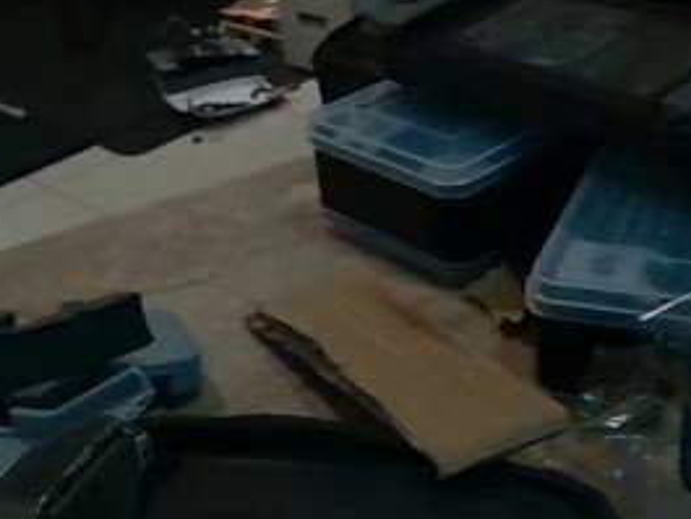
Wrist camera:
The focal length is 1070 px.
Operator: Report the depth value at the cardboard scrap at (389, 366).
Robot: 310 millimetres.
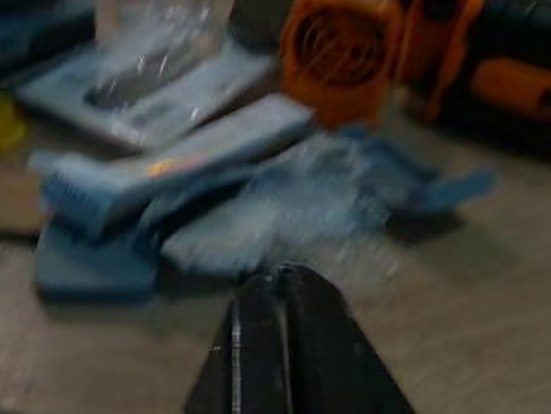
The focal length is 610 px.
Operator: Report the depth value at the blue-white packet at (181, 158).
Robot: 256 millimetres.
